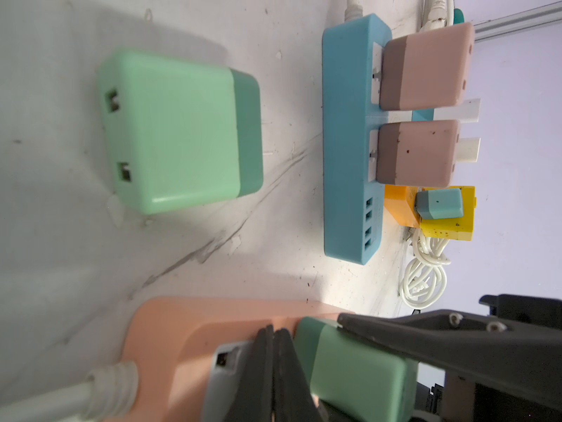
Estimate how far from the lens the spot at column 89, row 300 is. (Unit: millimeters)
Roughly 76 millimeters.
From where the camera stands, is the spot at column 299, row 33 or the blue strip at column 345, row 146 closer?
The spot at column 299, row 33.
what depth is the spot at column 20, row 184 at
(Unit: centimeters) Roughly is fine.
Roughly 6 centimeters.
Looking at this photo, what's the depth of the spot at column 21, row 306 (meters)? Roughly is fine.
Roughly 0.06 meters.
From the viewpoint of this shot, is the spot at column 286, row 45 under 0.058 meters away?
No.
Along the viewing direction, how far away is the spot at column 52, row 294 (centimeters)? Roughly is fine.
Roughly 7 centimeters.
